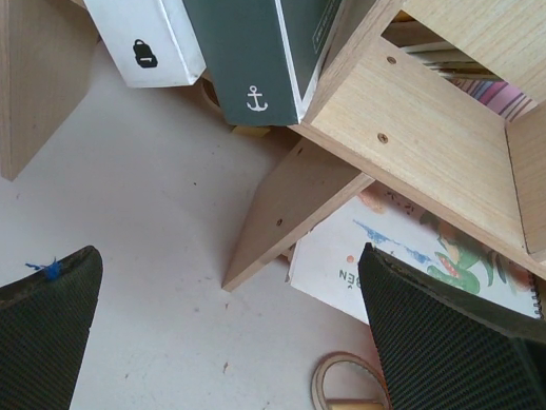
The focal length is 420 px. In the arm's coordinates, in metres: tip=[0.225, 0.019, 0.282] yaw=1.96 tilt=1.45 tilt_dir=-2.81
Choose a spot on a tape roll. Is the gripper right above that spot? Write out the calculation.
Tape roll: pixel (355, 395)
Going straight down, the gripper lands at: (103, 378)
Error right in the picture ≈ 0.271 m
Error up in the picture ≈ -0.001 m
Picture right, in the arm's axes = (cos(yaw), sin(yaw)) = (cos(1.96), sin(1.96)) = (-0.379, 0.925)
Picture up, in the arm's axes = (-sin(yaw), cos(yaw)) = (-0.925, -0.379)
Move = error right × picture right + error up × picture up = 0.271 × (-0.379, 0.925) + (-0.001) × (-0.925, -0.379) = (-0.102, 0.251) m
New position = tip + move = (0.225, 0.019) + (-0.102, 0.251) = (0.123, 0.270) m
Length of the move = √((-0.102)² + 0.251²) = 0.271 m
Lined up (within 0.02 m)? 0.271 ≥ 0.02, so no
